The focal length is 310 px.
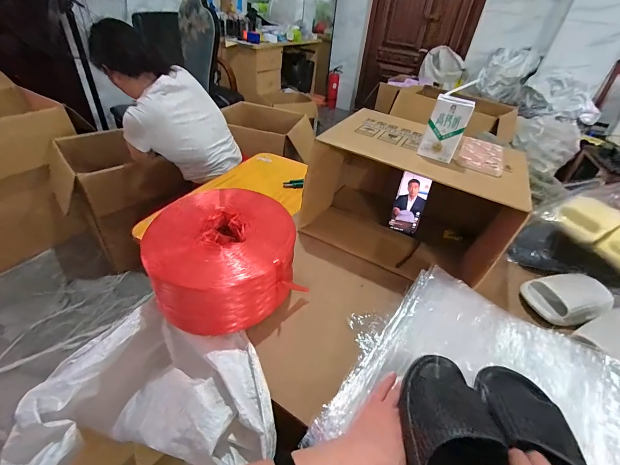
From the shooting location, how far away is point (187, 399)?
17.39 inches

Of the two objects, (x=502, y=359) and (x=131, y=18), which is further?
(x=131, y=18)

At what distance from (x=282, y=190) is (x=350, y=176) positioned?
21.1cm

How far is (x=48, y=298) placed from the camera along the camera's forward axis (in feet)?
4.390

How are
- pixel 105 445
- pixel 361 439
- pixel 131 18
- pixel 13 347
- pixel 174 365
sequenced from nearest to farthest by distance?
pixel 361 439, pixel 174 365, pixel 105 445, pixel 13 347, pixel 131 18

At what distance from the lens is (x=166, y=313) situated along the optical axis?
542 mm

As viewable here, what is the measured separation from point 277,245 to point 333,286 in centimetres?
17.3

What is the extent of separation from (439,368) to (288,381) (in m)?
0.232

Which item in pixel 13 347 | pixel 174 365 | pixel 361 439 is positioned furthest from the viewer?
pixel 13 347

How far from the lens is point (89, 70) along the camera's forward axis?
2020mm

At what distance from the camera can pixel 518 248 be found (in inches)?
30.58

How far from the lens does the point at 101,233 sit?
4.775 feet

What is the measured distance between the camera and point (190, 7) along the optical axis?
1.790m

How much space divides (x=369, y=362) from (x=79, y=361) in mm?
471

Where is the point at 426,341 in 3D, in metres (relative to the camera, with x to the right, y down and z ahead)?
(0.201, 0.187, 0.528)

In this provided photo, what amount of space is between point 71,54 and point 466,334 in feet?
8.165

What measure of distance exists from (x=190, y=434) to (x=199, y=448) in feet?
0.073

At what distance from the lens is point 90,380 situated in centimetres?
48.5

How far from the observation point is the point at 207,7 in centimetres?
179.7

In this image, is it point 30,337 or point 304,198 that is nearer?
point 304,198

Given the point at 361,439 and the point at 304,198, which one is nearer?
the point at 361,439

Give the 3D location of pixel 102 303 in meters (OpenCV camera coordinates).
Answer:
(-0.945, 0.321, 1.393)

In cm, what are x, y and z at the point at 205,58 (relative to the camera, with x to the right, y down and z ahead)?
(-65.8, -109.6, 192.9)
